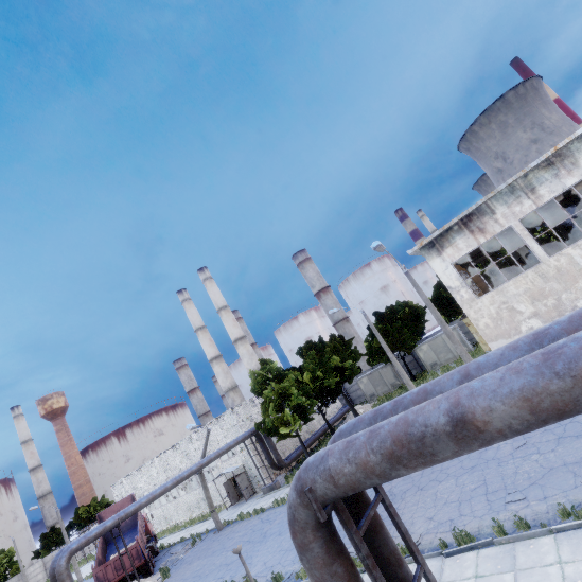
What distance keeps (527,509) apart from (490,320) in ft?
39.9

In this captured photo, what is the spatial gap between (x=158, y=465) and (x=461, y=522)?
1474 inches

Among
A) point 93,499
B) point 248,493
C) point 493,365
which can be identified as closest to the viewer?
point 493,365

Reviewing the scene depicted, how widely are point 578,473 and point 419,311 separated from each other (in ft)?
127

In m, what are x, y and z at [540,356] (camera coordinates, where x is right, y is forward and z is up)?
(2.16, 2.91, -0.58)

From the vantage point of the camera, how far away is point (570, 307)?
17811mm

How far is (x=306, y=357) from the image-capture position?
34.7m

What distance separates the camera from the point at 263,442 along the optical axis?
31.4 metres

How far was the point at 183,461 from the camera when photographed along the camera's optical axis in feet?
120

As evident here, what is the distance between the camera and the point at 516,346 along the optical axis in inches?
151

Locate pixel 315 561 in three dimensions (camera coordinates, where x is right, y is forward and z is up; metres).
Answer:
(0.29, 4.04, -3.30)

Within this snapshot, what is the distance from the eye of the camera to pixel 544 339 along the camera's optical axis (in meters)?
3.65

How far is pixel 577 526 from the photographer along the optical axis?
26.3 feet

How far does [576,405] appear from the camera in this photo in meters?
2.69

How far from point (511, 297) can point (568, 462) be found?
10.7 meters

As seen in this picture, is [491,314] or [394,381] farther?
[394,381]

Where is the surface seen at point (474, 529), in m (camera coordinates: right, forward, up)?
(5.55, 10.04, -7.25)

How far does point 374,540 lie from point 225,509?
3391 cm

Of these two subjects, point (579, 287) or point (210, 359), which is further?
point (210, 359)

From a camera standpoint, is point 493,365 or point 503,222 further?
point 503,222

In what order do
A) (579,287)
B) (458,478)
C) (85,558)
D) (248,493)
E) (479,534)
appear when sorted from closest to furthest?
(479,534), (458,478), (579,287), (248,493), (85,558)

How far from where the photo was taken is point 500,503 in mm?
10519

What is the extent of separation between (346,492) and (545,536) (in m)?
8.27
